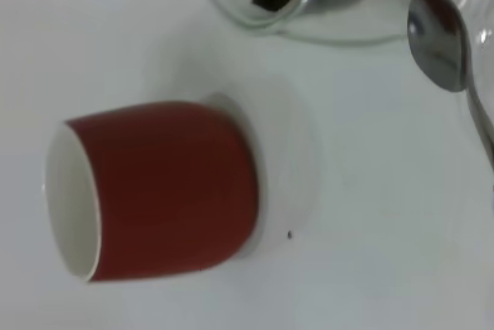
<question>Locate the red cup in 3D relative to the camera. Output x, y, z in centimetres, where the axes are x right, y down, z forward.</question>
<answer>(-5.7, 0.1, 35.6)</answer>
